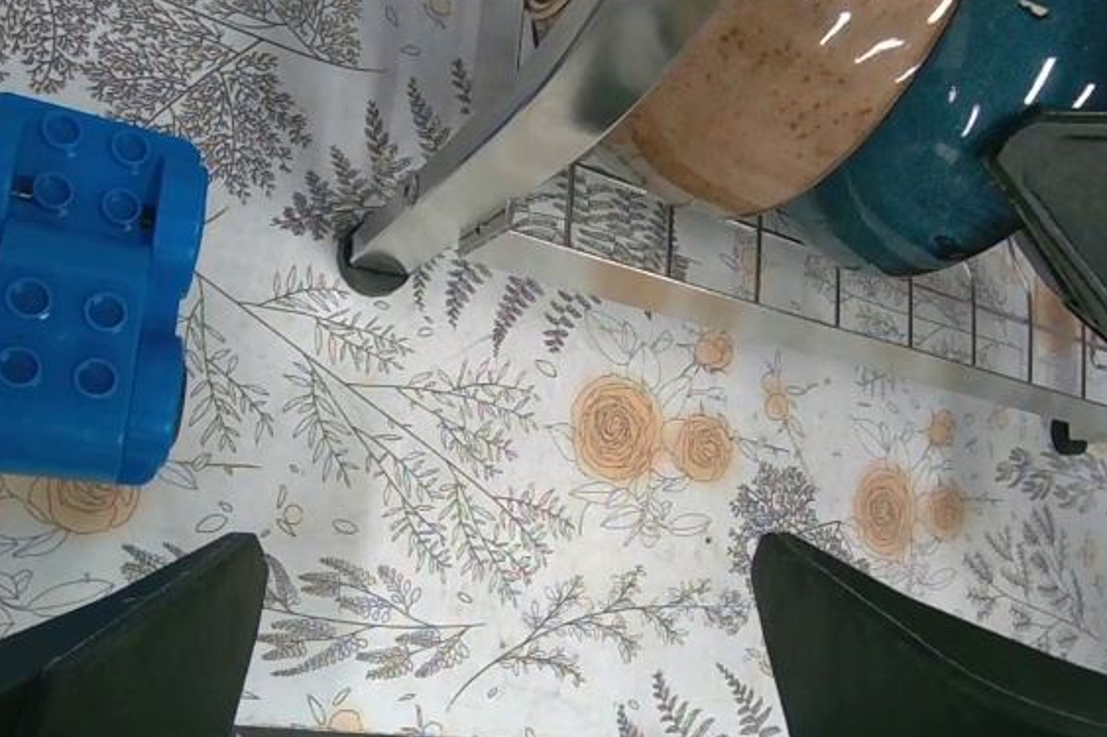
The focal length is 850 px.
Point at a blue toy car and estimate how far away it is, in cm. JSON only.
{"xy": [54, 356], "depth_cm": 19.4}
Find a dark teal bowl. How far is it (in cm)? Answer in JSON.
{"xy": [1056, 24], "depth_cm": 20.1}
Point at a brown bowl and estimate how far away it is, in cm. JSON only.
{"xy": [779, 91], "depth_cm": 18.3}
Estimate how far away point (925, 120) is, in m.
0.21
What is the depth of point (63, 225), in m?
0.21
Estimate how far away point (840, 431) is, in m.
0.36
